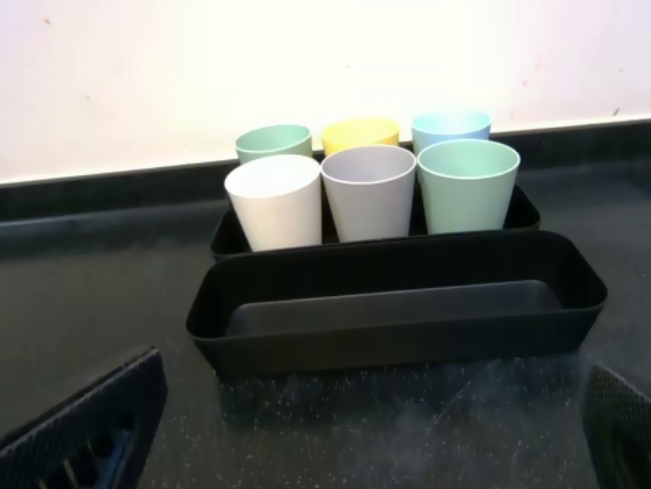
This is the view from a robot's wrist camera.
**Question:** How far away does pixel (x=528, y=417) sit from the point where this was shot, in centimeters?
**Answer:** 23.4 centimeters

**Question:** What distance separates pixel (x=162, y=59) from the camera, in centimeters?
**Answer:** 44.4 centimeters

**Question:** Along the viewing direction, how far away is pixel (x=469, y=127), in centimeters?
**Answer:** 41.1 centimeters

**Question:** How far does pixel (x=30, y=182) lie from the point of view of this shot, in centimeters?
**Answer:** 50.7 centimeters

